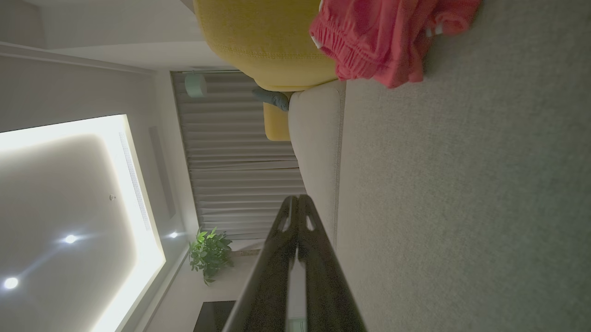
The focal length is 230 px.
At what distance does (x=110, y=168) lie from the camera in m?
2.428

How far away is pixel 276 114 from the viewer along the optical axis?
2.762m

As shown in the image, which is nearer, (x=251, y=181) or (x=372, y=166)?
(x=372, y=166)

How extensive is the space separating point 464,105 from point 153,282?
400.9 cm

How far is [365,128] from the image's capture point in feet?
0.902

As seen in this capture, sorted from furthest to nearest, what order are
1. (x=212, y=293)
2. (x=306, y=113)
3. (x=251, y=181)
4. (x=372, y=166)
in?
(x=251, y=181) > (x=212, y=293) > (x=306, y=113) > (x=372, y=166)

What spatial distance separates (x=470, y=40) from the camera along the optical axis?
12.7 cm

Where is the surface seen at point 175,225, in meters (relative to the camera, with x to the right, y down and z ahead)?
(-2.131, 0.727, 3.998)

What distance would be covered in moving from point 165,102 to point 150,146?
74.3cm

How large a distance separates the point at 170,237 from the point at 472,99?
14.470ft

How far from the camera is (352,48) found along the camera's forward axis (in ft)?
0.507

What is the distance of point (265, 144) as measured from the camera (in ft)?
12.730

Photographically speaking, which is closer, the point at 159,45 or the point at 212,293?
the point at 159,45

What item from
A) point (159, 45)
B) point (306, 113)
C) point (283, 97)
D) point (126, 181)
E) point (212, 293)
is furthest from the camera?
point (212, 293)

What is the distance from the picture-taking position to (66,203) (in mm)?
1877

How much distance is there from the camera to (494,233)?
0.396 feet

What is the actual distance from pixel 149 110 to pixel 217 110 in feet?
3.184

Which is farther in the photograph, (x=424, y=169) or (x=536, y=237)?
(x=424, y=169)

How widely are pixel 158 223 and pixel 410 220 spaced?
13.185 feet

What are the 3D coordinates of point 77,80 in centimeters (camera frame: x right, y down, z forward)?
(-209.1, -99.5, 207.8)

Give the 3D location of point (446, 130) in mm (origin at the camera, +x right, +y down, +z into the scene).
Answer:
(100, -36, 149)

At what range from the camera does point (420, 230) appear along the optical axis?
0.179 meters

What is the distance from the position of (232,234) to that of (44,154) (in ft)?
10.183
